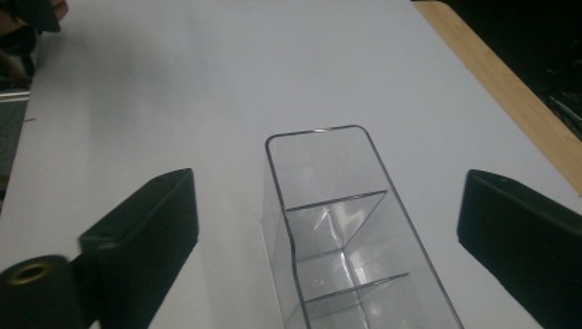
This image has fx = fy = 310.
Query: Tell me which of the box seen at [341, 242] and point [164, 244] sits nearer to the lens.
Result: point [164, 244]
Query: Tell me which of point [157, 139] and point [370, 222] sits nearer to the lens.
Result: point [370, 222]
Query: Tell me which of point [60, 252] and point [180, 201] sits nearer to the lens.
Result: point [180, 201]
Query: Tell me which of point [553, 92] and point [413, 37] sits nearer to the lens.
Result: point [413, 37]
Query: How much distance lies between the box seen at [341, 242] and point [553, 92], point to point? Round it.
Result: 185 cm
